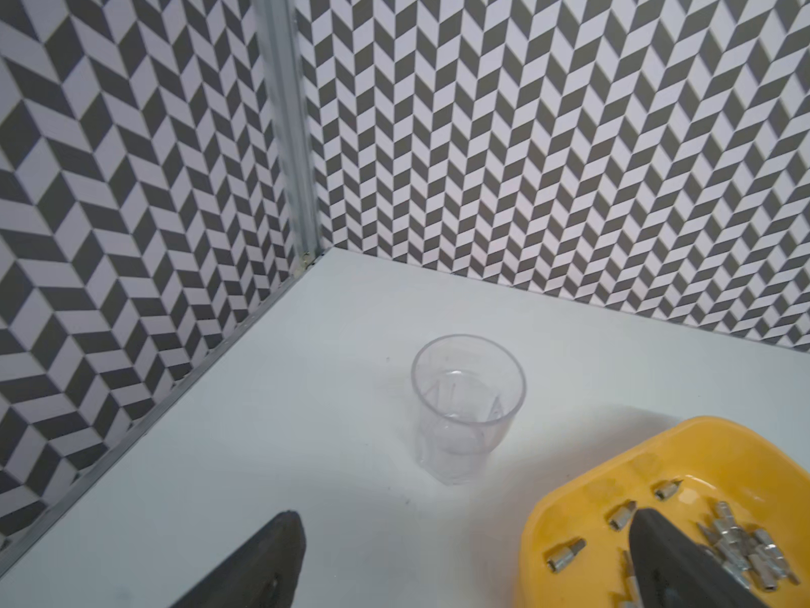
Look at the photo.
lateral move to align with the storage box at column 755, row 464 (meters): right by 0.255
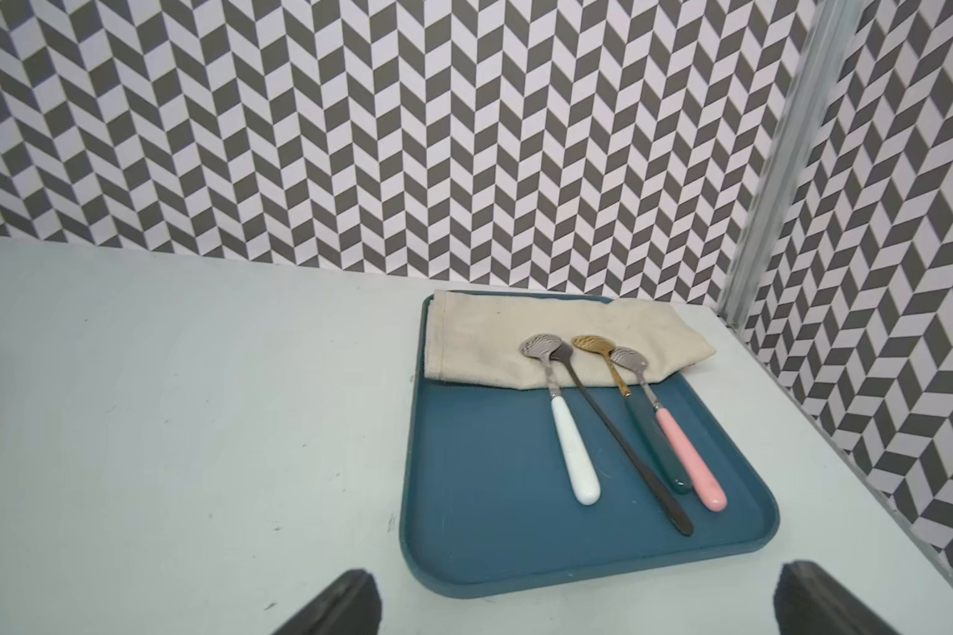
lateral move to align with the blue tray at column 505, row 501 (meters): left by 0.023
